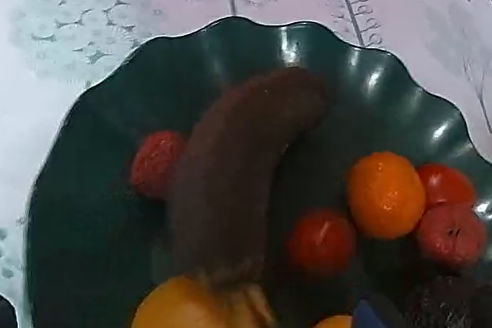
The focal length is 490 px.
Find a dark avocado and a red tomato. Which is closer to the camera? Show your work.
Dark avocado: at (443, 310), depth ≈ 16.1 cm
Red tomato: at (320, 241), depth ≈ 19.2 cm
Depths: 16.1 < 19.2
Answer: dark avocado
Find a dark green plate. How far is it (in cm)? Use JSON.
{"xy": [85, 207], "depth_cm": 19.6}
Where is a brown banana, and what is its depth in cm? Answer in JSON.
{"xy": [237, 167], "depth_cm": 16.0}
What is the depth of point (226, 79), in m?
0.239
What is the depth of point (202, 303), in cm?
15.0
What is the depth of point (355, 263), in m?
0.214
